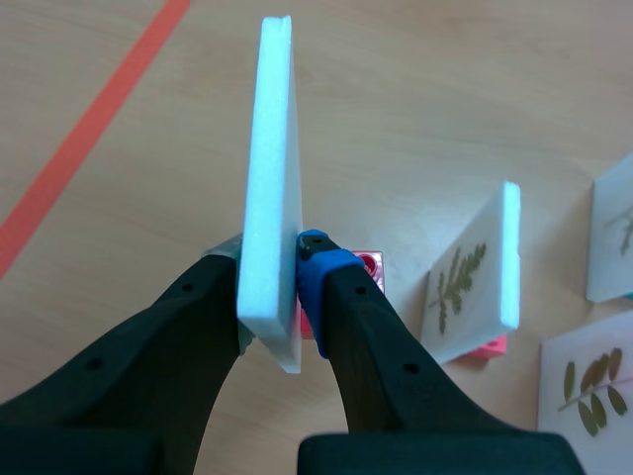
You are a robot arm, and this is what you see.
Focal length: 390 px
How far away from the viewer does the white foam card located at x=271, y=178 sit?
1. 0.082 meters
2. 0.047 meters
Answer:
1.
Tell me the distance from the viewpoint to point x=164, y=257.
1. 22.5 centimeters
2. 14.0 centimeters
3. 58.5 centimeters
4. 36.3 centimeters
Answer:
1.
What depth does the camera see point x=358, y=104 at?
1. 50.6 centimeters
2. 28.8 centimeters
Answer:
2.
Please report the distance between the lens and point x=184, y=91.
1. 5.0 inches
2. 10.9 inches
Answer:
2.
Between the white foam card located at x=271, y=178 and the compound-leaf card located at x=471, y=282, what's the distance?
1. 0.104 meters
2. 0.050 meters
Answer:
1.
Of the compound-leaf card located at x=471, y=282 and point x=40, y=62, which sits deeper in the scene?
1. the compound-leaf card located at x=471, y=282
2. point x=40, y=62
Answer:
2.
